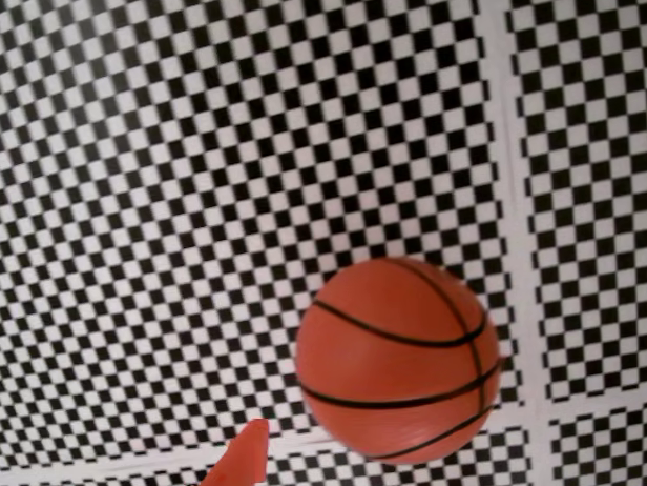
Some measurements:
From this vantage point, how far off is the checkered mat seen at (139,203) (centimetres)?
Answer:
About 15.0 cm.
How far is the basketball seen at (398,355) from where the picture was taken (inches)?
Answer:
About 3.7 in.
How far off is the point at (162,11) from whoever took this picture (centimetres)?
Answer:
About 13.3 cm.
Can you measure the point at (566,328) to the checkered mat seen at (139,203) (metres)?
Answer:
About 0.181 m.
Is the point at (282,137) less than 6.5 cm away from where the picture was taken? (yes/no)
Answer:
No.
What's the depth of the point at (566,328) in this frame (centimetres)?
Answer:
About 14.8 cm.
